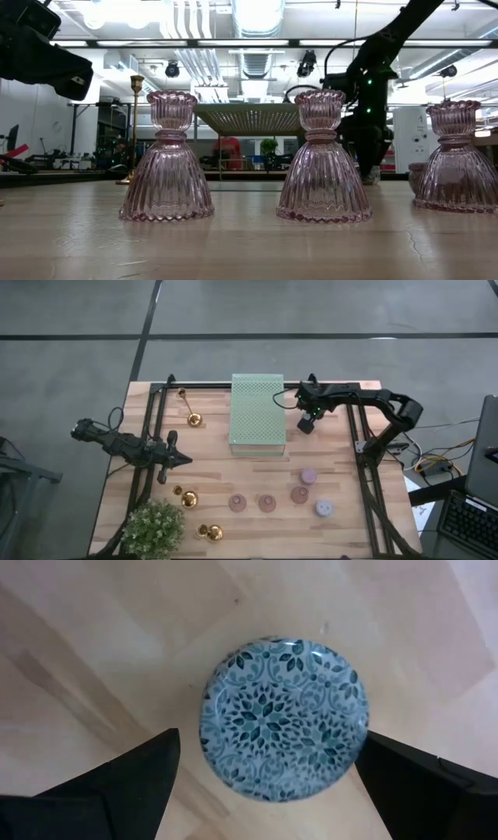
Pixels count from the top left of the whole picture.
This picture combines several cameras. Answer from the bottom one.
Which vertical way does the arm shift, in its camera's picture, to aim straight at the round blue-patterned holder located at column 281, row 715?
Up.
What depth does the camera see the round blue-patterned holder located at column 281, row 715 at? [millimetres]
Around 88 millimeters.
